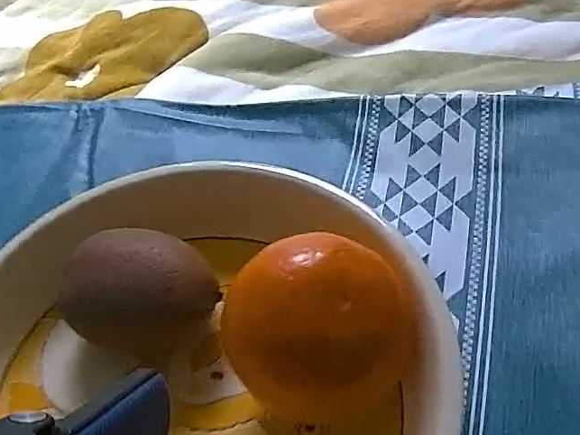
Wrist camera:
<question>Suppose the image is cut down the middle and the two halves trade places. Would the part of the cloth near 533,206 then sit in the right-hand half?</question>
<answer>no</answer>
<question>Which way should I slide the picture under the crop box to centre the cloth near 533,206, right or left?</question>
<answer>left</answer>
